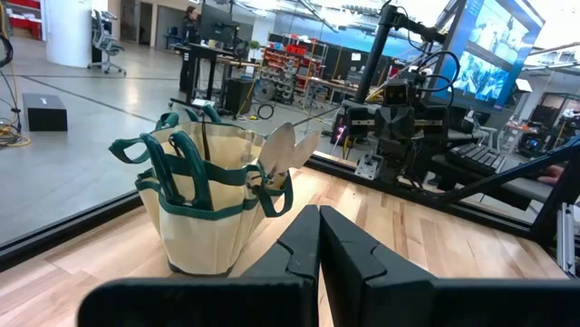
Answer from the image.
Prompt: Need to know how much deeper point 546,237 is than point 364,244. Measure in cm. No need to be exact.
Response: 54

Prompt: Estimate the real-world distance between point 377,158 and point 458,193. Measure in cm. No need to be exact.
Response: 19

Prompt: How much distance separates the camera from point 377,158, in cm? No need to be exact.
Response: 73

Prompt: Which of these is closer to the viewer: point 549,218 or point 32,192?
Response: point 549,218

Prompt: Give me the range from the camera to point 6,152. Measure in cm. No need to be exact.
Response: 199

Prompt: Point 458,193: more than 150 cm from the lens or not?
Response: No

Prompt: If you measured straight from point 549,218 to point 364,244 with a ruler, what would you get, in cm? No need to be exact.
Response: 77

